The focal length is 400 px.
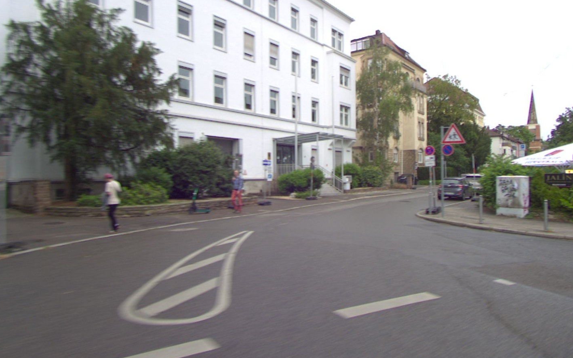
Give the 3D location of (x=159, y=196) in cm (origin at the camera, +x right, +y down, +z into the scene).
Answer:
(-567, 77, 1781)

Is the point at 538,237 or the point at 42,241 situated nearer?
the point at 42,241

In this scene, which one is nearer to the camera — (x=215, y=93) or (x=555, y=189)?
(x=555, y=189)

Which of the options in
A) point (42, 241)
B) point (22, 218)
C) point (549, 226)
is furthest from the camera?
point (22, 218)

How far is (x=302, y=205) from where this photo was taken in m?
22.6

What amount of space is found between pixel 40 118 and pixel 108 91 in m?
3.28

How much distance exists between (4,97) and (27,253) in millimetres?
14236

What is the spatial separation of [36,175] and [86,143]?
3268 mm

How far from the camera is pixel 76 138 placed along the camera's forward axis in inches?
675

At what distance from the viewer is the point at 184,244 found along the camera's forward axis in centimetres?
852

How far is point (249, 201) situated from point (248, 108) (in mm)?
11086

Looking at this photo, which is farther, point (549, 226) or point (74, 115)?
point (74, 115)

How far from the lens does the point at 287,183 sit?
94.9 feet

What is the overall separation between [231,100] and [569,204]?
71.0 ft

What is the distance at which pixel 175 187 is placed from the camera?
873 inches

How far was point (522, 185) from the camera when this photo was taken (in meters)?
16.1

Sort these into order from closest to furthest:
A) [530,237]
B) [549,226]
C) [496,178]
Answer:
1. [530,237]
2. [549,226]
3. [496,178]

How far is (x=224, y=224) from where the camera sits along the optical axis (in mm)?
12774

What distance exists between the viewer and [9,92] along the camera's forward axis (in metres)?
18.5

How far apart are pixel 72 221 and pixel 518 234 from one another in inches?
565

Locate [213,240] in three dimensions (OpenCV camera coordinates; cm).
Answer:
(-165, 133, 906)

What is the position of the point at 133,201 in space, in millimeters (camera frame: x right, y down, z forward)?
(-6369, 882, 16641)

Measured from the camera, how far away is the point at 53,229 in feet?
39.3
